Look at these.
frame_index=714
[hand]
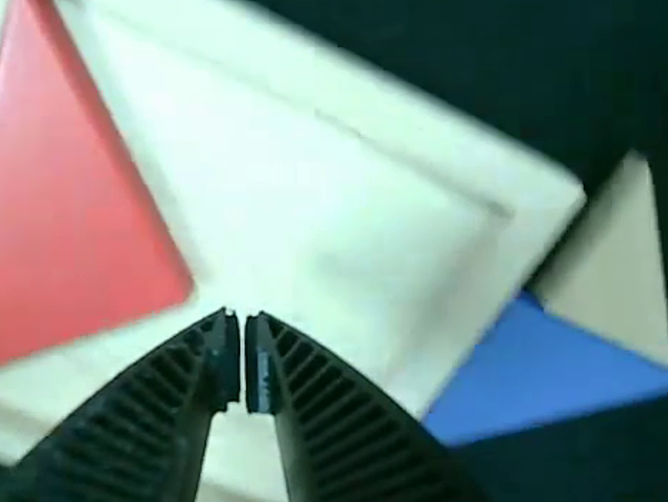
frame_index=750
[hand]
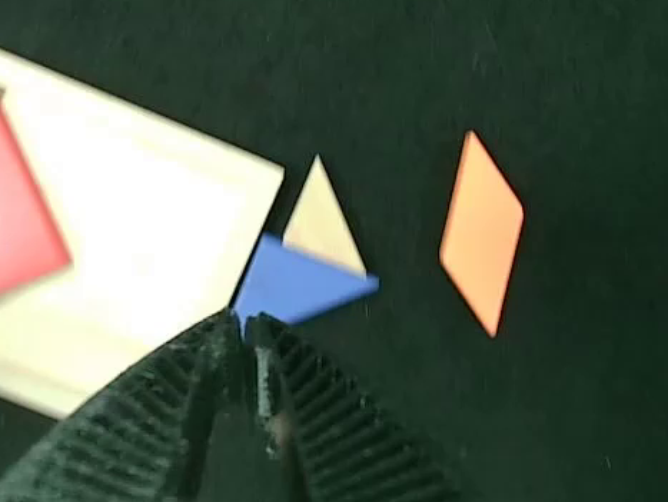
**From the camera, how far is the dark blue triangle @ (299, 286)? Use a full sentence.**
From the viewpoint of this photo, the dark blue triangle @ (299, 286) is 24.5 centimeters away.

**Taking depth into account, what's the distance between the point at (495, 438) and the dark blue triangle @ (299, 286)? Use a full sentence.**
The distance from the point at (495, 438) to the dark blue triangle @ (299, 286) is 10.3 centimeters.

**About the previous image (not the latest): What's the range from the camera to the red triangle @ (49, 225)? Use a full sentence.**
The z-distance from the camera to the red triangle @ (49, 225) is 13.3 centimeters.

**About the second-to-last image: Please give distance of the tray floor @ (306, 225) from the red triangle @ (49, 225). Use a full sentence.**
The distance from the tray floor @ (306, 225) to the red triangle @ (49, 225) is 5.5 centimeters.

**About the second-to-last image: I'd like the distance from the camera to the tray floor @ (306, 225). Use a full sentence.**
The tray floor @ (306, 225) lies at roughly 13.9 centimeters from the camera.

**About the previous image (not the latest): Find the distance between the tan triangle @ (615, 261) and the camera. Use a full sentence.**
The tan triangle @ (615, 261) sits 13.5 centimeters from the camera.

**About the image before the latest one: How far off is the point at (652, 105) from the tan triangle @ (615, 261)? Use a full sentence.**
Measured in 3D, the distance from the tan triangle @ (615, 261) to the point at (652, 105) is 3.1 centimeters.

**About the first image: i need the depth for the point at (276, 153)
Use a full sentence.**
Seen from the camera, the point at (276, 153) lies at a depth of 13.2 centimeters.

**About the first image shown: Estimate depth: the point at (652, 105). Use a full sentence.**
Along the camera's viewing axis, the point at (652, 105) is 13.0 centimeters out.

